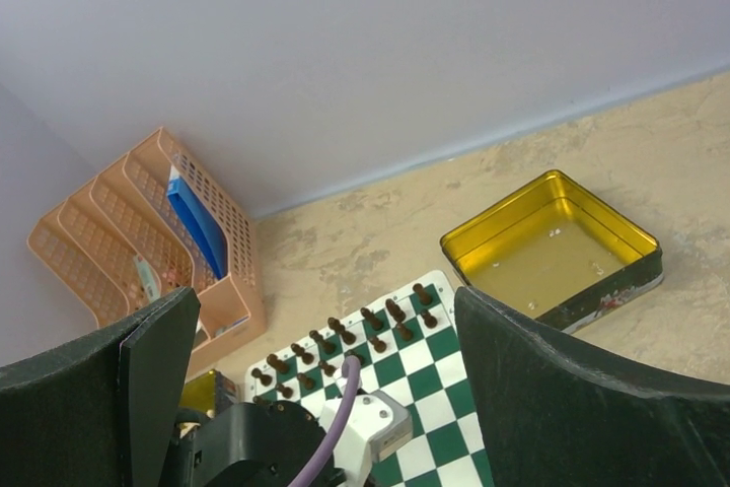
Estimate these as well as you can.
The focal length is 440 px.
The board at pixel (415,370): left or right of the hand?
right
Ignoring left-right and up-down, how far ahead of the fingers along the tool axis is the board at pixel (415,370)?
around 5.2 inches
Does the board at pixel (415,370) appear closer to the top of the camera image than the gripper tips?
no
